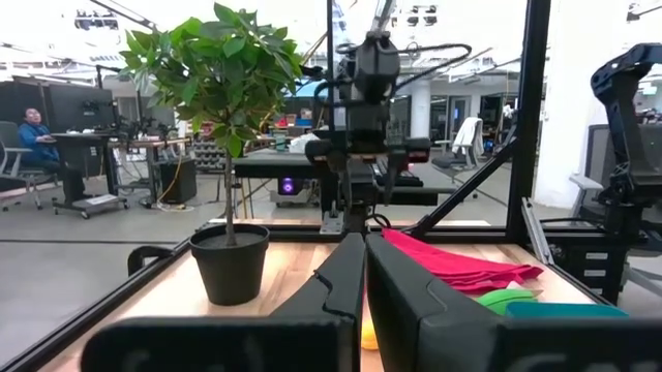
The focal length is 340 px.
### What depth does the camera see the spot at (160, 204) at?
Roughly 150.1 inches from the viewpoint.

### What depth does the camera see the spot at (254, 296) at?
Roughly 21.0 inches from the viewpoint.

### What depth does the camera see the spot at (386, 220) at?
Roughly 28.4 inches from the viewpoint.

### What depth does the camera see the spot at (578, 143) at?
Roughly 134.8 inches from the viewpoint.

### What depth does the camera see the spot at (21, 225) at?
Roughly 129.2 inches from the viewpoint.

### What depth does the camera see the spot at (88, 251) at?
Roughly 105.0 inches from the viewpoint.

